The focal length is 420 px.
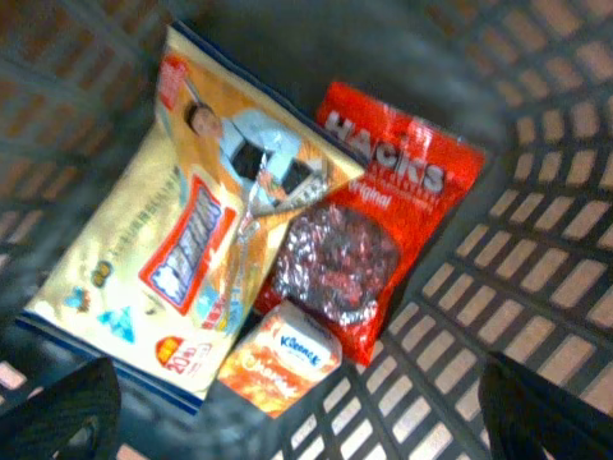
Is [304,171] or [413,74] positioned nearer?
[304,171]

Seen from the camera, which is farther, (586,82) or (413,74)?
(413,74)

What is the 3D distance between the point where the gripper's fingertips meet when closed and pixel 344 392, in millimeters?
210

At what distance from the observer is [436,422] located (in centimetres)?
21.2

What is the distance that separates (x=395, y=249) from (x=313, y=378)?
99 mm

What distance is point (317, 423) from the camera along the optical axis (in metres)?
0.289

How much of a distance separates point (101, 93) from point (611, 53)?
260mm

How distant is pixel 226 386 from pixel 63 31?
0.248m

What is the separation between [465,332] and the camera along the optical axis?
0.237m

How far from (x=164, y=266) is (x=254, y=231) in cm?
6.7

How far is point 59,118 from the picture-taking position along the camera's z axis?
0.210 metres

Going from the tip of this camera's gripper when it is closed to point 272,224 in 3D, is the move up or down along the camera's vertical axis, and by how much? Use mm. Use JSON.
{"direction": "up", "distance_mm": 37}

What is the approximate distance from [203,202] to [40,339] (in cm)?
16.4

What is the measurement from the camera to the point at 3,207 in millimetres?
222

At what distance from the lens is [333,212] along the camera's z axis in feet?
0.876

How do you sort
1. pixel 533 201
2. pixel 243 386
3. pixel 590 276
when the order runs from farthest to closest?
pixel 243 386 > pixel 533 201 > pixel 590 276

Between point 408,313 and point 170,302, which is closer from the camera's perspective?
point 170,302

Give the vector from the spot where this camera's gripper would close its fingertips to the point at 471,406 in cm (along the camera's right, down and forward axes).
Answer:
(8.3, 5.2, 10.7)

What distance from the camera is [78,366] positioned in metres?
0.293

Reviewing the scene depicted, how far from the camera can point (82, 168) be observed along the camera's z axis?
26.4 cm

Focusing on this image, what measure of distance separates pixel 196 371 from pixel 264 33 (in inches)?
9.07

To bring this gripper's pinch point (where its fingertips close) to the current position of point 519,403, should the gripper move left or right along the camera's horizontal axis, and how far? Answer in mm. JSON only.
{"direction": "right", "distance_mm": 43}

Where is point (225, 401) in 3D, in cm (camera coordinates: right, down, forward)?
(-6.1, 13.0, 31.2)

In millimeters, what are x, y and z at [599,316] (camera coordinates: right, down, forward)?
(128, 38, 180)

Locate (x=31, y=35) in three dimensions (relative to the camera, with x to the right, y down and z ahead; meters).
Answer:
(-0.106, -0.075, 0.157)

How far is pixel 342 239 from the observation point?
0.886 ft

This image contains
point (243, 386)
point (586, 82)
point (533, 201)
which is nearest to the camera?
point (586, 82)
